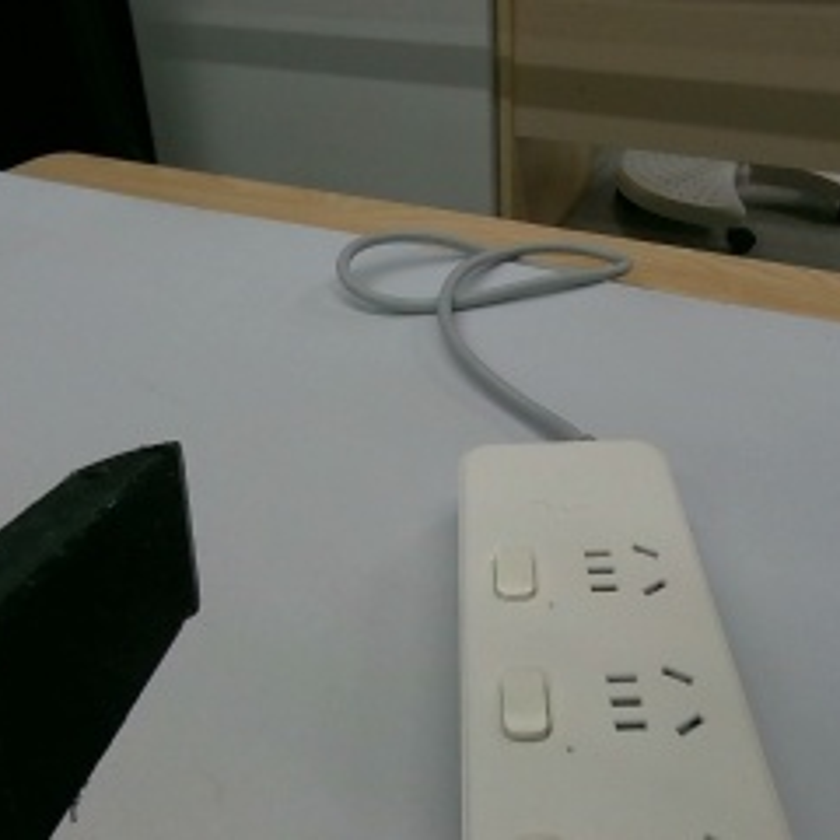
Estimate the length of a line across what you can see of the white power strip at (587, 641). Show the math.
Real span ≈ 6.8 cm
Edges: (465, 642), (724, 640)
Apparent span = √((724 - 465)² + (642 - 640)²) = 259 px
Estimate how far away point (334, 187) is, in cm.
162.0
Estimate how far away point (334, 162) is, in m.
1.59
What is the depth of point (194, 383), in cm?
34.8
